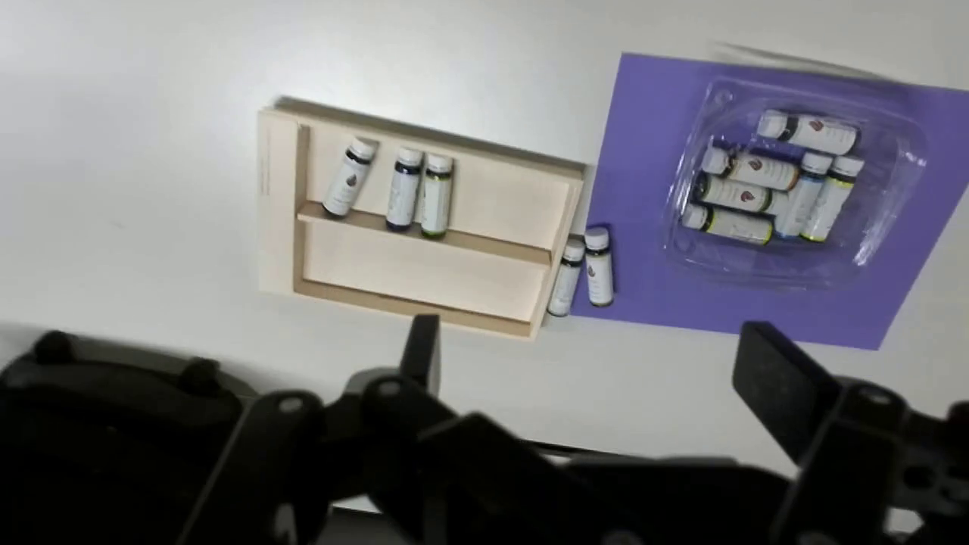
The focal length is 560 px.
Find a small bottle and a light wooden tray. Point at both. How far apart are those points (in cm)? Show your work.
Small bottle: at (351, 175), depth ≈ 50.1 cm
Light wooden tray: at (472, 277), depth ≈ 56.6 cm
Difference in the image plane ≈ 14.2 cm
Depth difference = 56.6 - 50.1 = 6.5 cm
Straight-line distance = √(difference in the image plane² + depth difference²) = √(14.2² + 6.5²) = 15.6 cm
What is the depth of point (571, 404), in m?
0.64
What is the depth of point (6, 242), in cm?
56.8
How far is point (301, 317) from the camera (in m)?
0.60
